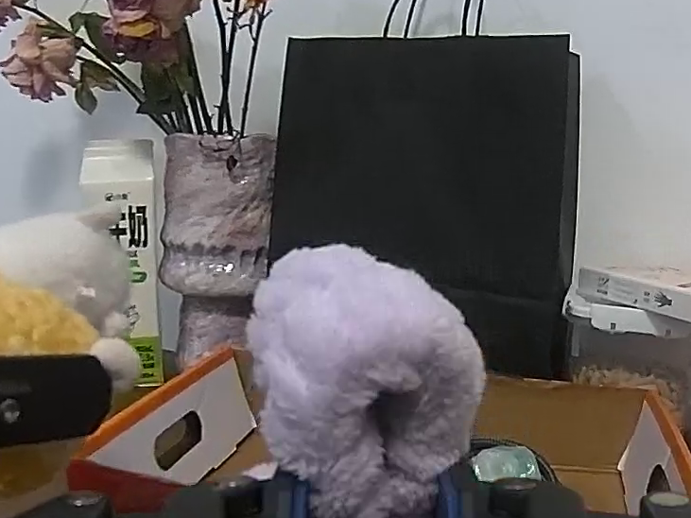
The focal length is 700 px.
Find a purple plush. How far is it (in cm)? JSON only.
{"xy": [362, 360], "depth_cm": 10.4}
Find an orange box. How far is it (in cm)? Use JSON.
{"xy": [646, 437], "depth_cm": 45.3}
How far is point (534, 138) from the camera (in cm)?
50.8
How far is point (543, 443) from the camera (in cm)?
50.6
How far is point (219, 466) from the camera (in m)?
0.488
